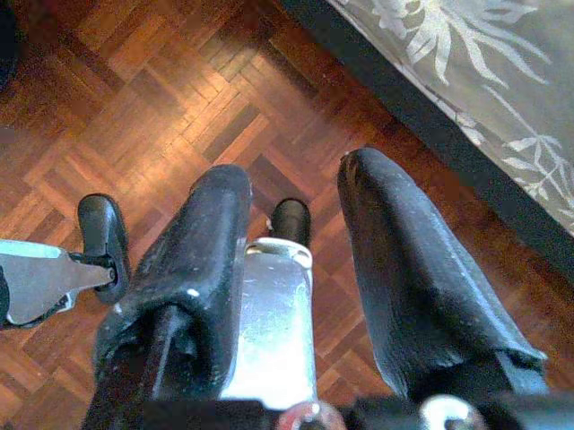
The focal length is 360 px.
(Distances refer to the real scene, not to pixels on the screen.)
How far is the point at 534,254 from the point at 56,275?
31.17 inches

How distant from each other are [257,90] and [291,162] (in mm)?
143

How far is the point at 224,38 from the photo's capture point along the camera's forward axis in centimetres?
63.9

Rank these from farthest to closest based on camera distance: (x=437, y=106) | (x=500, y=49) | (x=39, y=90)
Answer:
(x=39, y=90)
(x=437, y=106)
(x=500, y=49)

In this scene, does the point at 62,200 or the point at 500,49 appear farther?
the point at 62,200

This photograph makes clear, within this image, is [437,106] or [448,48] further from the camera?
[437,106]

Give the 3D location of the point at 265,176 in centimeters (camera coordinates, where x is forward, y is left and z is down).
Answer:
(65.9, 3.4, -6.6)

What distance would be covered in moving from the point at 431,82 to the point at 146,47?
1.626 ft

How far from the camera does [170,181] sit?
65.3cm

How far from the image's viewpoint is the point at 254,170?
2.159ft

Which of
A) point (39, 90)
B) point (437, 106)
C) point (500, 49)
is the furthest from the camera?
point (39, 90)

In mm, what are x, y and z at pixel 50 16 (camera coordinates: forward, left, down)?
(627, 409, -347)

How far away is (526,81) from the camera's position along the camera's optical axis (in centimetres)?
33.9

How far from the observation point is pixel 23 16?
2.051 feet

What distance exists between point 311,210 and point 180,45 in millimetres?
381

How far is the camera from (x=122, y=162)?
647mm

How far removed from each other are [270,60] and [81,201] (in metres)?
0.424

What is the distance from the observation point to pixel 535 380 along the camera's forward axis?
0.200 feet

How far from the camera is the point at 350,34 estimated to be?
44.3 centimetres

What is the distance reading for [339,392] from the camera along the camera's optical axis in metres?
0.703

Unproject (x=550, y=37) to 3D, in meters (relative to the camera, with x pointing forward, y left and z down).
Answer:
(0.296, -0.224, -0.148)

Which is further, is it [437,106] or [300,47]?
[300,47]

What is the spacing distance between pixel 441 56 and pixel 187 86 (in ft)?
1.436
